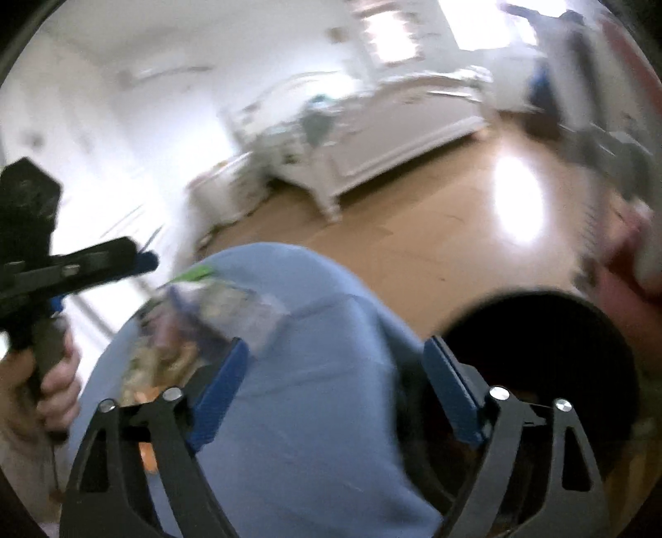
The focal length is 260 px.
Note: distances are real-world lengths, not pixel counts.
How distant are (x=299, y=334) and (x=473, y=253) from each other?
970mm

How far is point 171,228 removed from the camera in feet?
5.472

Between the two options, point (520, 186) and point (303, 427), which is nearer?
point (303, 427)

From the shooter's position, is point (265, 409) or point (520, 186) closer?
point (265, 409)

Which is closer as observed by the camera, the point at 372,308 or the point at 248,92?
the point at 372,308

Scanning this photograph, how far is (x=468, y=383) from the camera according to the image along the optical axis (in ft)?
0.252

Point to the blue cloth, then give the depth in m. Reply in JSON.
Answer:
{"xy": [323, 414], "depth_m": 0.146}

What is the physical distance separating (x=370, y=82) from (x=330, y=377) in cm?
420.7

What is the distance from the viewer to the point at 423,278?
969mm

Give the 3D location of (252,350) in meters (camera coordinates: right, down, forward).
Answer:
(-0.070, 0.065, 0.210)

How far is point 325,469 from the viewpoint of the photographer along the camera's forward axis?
0.383 ft

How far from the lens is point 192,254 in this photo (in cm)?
218.1

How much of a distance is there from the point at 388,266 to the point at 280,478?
3.390 feet

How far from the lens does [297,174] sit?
180.8cm

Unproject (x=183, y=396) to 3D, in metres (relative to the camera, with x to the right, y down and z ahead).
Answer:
(-0.049, 0.039, 0.066)

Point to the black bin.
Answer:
(550,352)

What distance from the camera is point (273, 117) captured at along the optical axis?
2.811 m

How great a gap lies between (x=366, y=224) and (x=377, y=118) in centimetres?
72.5

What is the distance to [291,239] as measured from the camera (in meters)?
1.692
